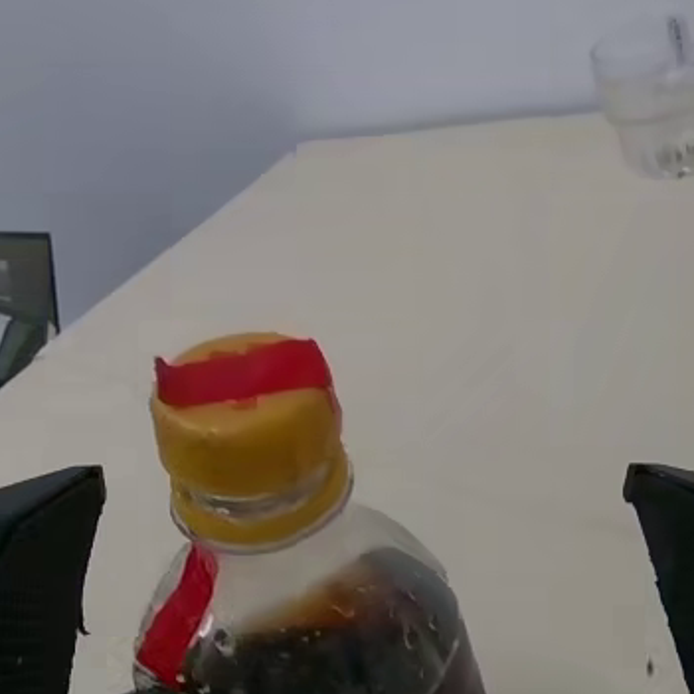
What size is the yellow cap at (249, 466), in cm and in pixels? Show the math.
Actual size ≈ 2.5 cm
Edges: (167, 469), (347, 463)
Size in the image = √((347 - 167)² + (469 - 463)²) = 180 px
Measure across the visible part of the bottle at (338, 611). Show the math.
Actual size ≈ 5.3 cm
Edges: (147, 611), (457, 611)
Size in the image = 457 - 147 = 310 px
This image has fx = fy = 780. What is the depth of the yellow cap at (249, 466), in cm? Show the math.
Depth = focal length · actual size / size in the image = 780 · 2.5 / 180 = 10.8 cm
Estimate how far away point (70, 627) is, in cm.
8.9
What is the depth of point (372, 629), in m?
0.120
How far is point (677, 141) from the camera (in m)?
0.450
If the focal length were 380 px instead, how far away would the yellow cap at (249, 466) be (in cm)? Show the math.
Depth = focal length · actual size / size in the image = 380 · 2.5 / 180 = 5.3 cm
